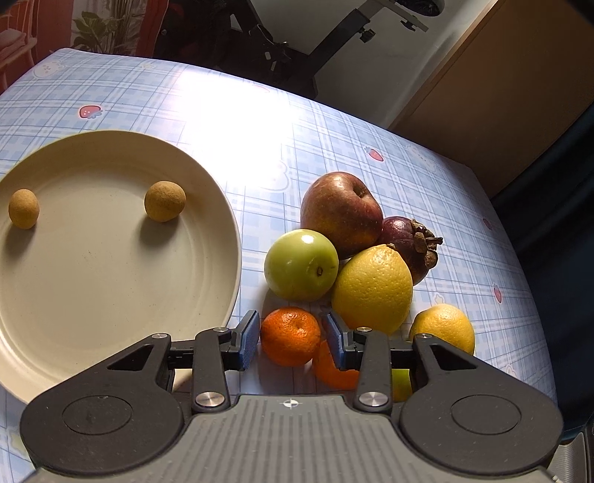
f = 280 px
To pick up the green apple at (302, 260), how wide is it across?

approx. 0.046 meters

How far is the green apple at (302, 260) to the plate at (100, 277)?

approx. 0.125 meters

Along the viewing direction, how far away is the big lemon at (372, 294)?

approx. 0.164 meters

